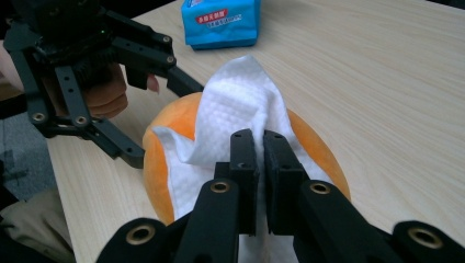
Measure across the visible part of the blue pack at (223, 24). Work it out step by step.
True span ~ 10.9 cm
Edges: (184, 24), (259, 24)
Span in pixels = 259 - 184 = 75 px
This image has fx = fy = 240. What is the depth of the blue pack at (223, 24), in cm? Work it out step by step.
Depth = focal length * true span / span in pixels = 240 * 10.9 / 75 = 34.9 cm
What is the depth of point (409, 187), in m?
0.205
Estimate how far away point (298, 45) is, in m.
0.360
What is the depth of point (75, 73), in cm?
16.8
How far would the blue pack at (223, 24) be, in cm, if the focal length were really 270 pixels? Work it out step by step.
Depth = focal length * true span / span in pixels = 270 * 10.9 / 75 = 39.2 cm
